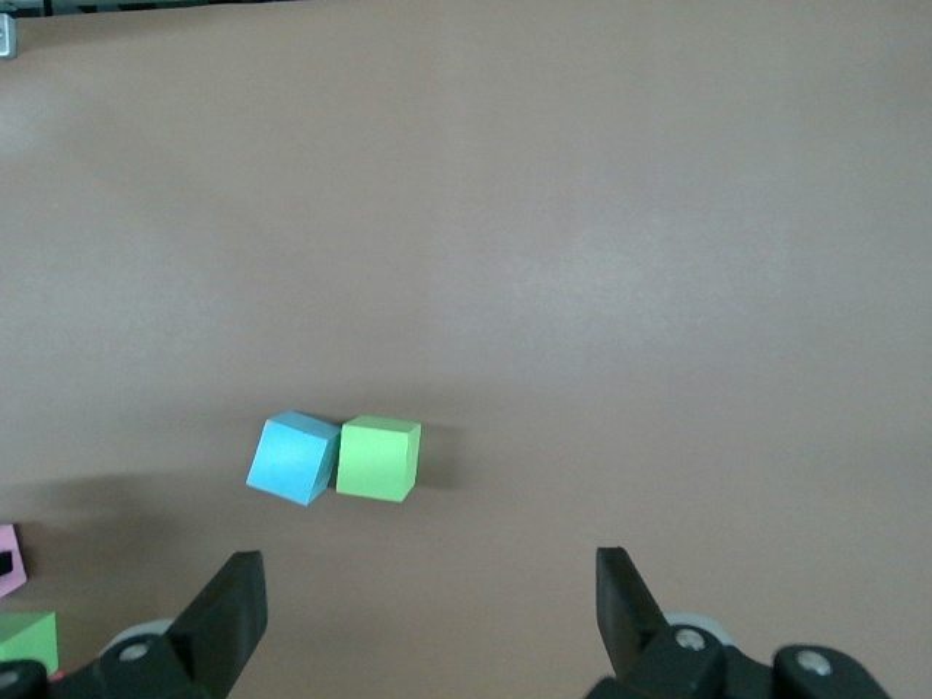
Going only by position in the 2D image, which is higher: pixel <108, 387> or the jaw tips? pixel <108, 387>
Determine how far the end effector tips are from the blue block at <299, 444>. 0.356 metres
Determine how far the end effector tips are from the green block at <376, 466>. 0.331 metres
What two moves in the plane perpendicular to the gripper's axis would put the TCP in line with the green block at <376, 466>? 0.066 metres left; 0.076 metres down
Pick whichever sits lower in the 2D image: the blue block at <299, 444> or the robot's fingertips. the robot's fingertips
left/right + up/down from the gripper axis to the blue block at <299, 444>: 0.135 metres left; 0.059 metres down
